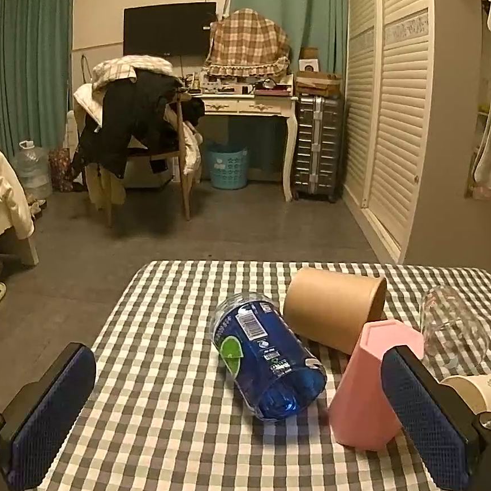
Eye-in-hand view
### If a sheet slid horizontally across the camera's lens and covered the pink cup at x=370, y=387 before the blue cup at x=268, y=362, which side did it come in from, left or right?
right

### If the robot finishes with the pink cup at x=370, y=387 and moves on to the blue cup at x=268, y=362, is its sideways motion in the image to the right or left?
left

